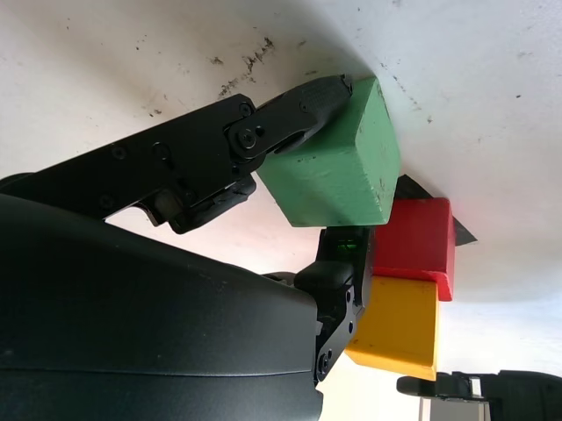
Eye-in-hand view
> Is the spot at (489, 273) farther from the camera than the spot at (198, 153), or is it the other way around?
the spot at (489, 273)
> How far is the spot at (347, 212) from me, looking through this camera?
roughly 14.0 centimetres
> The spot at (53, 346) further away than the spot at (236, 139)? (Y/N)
N
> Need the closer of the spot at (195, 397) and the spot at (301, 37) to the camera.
the spot at (195, 397)
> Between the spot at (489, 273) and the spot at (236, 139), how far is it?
roughly 25.7 centimetres
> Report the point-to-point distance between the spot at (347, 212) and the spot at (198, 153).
roughly 7.2 centimetres
